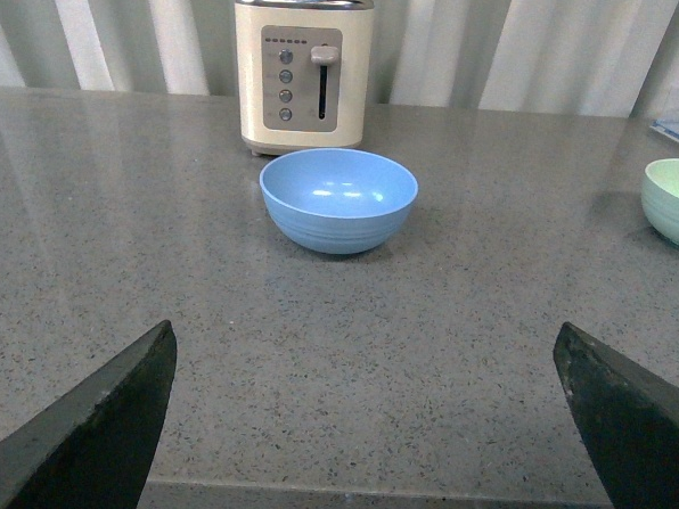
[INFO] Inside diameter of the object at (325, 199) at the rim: 12.9 centimeters
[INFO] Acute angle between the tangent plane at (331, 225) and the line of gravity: 13 degrees
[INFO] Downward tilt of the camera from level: 33 degrees
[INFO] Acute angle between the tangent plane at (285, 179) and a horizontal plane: 69 degrees
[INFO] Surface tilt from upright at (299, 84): 3 degrees
